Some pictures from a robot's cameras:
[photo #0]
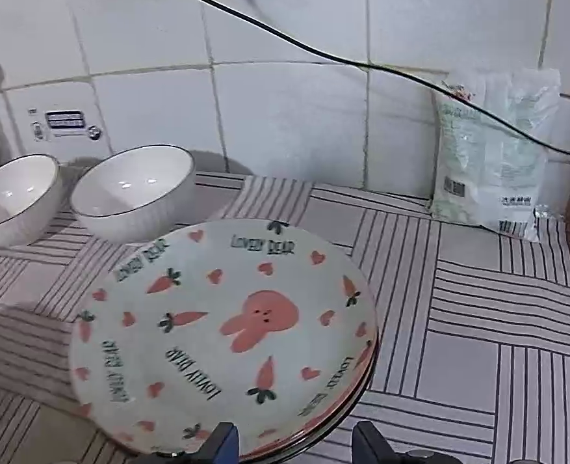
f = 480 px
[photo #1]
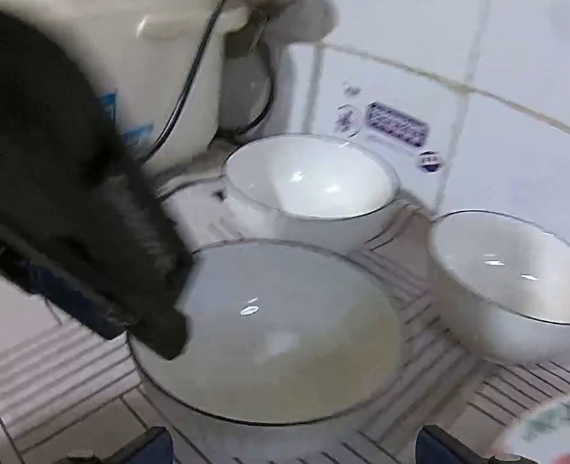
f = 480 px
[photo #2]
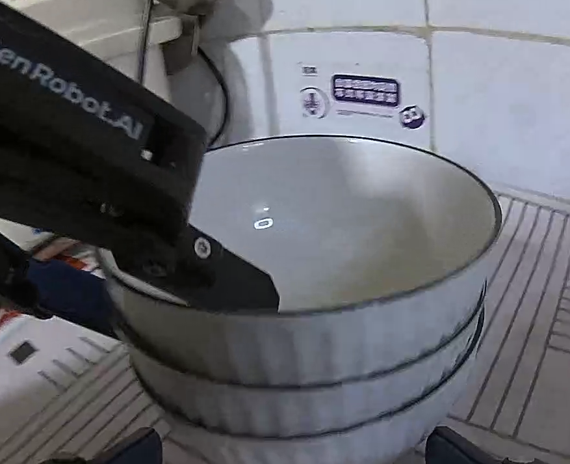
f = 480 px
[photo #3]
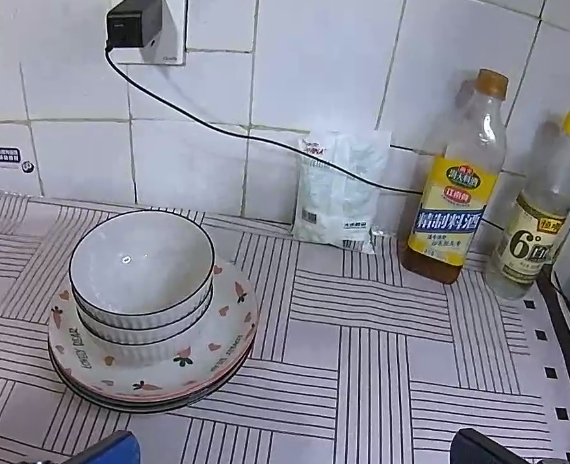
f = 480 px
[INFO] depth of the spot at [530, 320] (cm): 53
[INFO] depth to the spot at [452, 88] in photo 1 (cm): 36
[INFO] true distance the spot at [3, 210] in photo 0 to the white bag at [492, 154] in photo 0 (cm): 49
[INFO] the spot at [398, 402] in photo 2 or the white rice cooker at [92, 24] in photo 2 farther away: white rice cooker at [92, 24] in photo 2
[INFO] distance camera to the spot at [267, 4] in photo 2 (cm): 39
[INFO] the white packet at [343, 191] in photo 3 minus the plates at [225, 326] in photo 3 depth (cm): 10
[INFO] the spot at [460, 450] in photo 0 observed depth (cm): 25
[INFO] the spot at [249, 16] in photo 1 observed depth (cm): 41
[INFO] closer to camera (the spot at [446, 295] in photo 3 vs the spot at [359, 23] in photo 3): spot at [359, 23] in photo 3
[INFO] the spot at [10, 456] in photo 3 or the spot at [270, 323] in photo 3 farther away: spot at [270, 323] in photo 3
